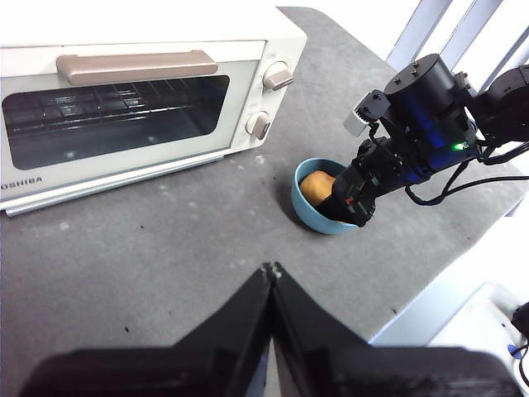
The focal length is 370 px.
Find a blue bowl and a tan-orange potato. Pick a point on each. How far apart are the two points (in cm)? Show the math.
Blue bowl: pixel (309, 217), depth ≈ 49.7 cm
Tan-orange potato: pixel (316, 186), depth ≈ 50.9 cm
Offset in the image plane ≈ 4.3 cm
Depth offset = 50.9 − 49.7 = 1.2 cm
Straight-line distance = √(offset in the image plane² + depth offset²) = √(4.3² + 1.2²) = 4.5 cm
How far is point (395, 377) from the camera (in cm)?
5.1
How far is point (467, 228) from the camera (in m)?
0.65
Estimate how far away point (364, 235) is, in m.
0.56
